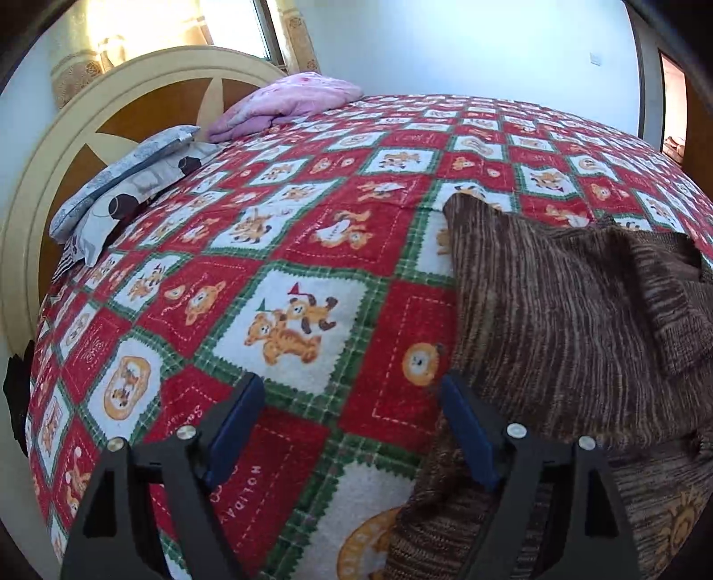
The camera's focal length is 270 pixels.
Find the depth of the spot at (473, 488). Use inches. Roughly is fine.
3 inches
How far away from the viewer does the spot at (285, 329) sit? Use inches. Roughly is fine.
6 inches
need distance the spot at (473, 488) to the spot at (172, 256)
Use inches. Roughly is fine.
12 inches
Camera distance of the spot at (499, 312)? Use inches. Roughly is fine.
5 inches
